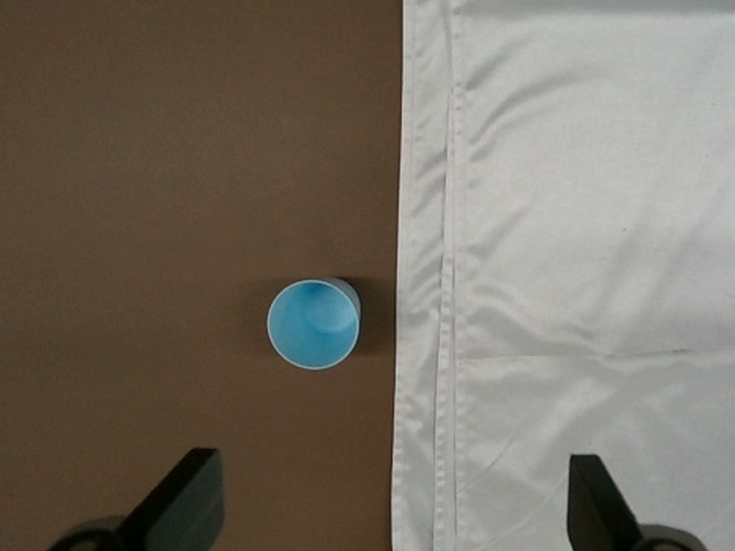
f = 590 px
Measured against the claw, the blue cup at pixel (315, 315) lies left.
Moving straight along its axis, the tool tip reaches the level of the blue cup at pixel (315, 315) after 40.8 cm.
